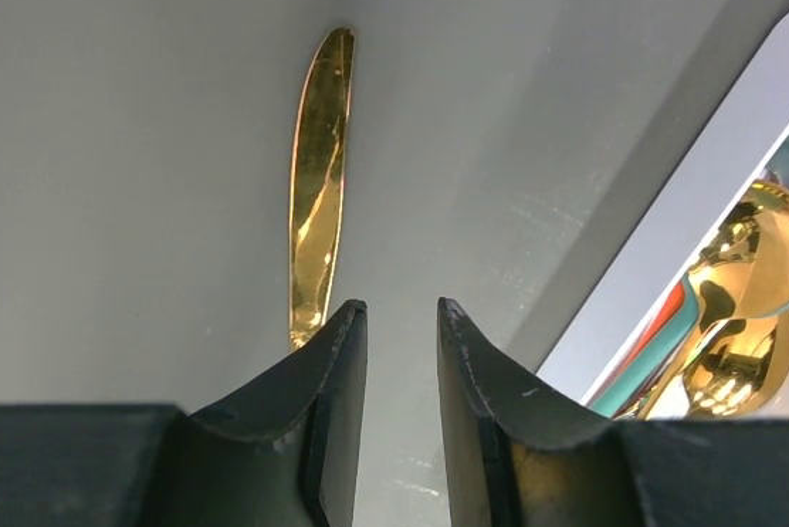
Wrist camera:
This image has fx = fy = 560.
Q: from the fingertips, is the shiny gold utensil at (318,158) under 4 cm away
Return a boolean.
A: false
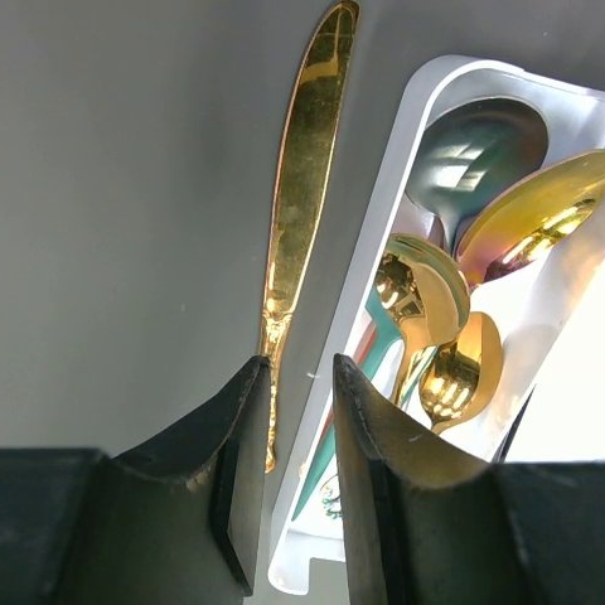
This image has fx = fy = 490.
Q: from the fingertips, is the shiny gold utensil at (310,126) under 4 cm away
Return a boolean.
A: false
